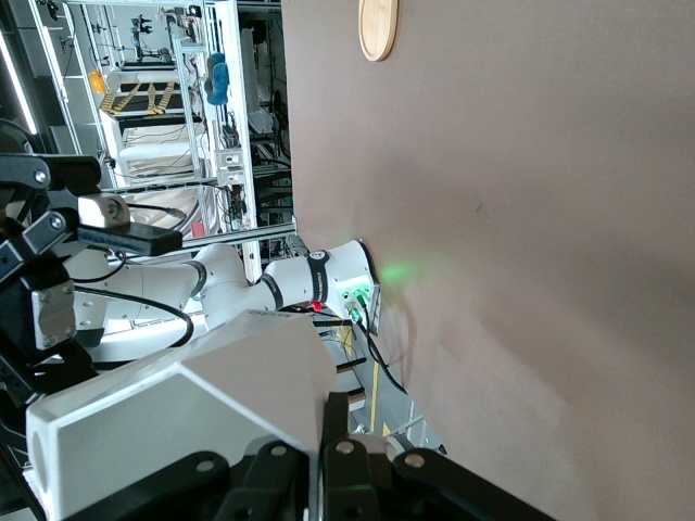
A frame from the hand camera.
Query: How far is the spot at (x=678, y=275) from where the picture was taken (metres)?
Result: Roughly 0.370 m.
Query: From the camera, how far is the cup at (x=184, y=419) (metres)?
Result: Around 0.157 m.
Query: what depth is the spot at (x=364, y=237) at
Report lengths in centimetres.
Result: 103.0 cm, roughly.
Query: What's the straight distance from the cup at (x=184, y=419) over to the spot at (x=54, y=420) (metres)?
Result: Somewhere around 0.042 m.
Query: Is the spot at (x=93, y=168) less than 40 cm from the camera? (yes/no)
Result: Yes.
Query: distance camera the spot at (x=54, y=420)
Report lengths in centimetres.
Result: Approximately 14.3 cm.
